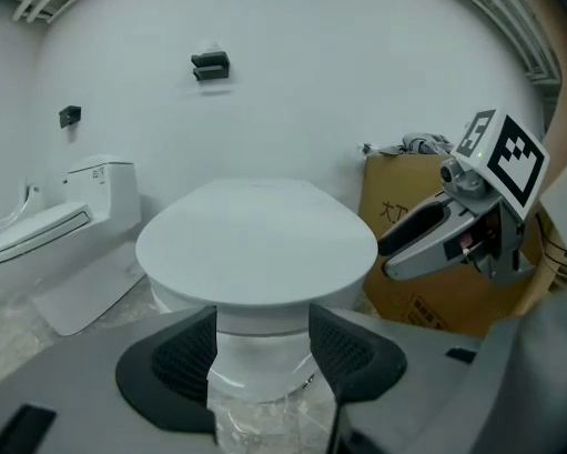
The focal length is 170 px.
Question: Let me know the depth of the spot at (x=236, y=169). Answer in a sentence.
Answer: From the viewpoint of this photo, the spot at (x=236, y=169) is 80.0 cm away.

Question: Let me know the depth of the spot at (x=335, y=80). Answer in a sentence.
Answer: From the viewpoint of this photo, the spot at (x=335, y=80) is 68.1 cm away.

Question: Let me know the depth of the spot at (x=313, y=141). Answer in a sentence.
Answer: From the viewpoint of this photo, the spot at (x=313, y=141) is 78.5 cm away.

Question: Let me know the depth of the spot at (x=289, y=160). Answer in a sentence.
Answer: From the viewpoint of this photo, the spot at (x=289, y=160) is 80.8 cm away.

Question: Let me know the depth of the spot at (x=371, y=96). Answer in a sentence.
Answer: From the viewpoint of this photo, the spot at (x=371, y=96) is 71.6 cm away.

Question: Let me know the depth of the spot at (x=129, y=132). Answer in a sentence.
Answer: From the viewpoint of this photo, the spot at (x=129, y=132) is 65.4 cm away.

